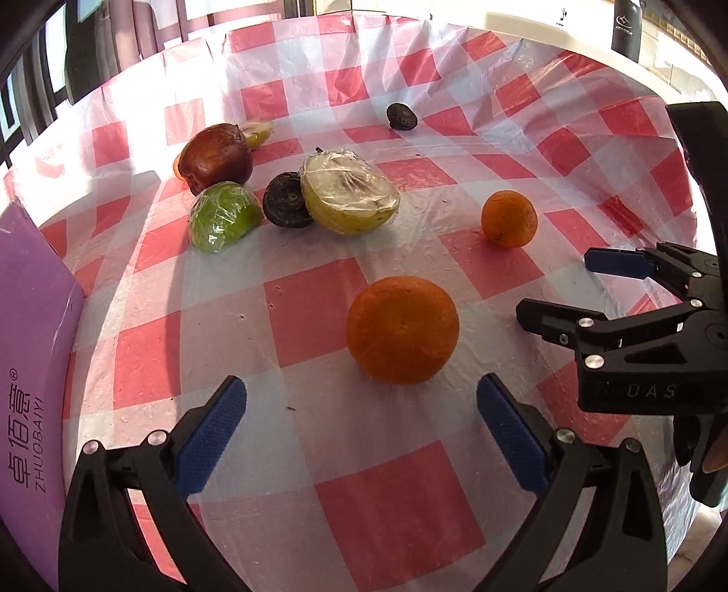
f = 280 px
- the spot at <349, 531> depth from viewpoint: 0.083 meters.
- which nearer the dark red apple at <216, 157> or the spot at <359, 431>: The spot at <359, 431>.
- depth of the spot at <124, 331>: 0.137 meters.
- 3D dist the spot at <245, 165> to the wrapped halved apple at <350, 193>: 0.108 meters.
